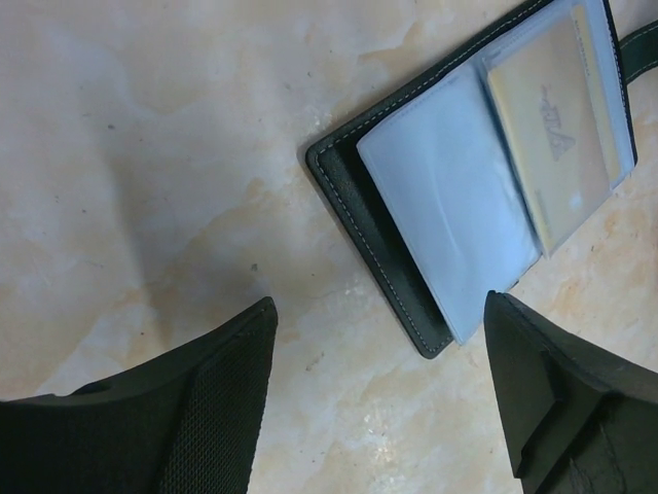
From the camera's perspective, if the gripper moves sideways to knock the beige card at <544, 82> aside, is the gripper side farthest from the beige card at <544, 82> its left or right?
left
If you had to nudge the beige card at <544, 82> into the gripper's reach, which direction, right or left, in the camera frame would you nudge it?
left
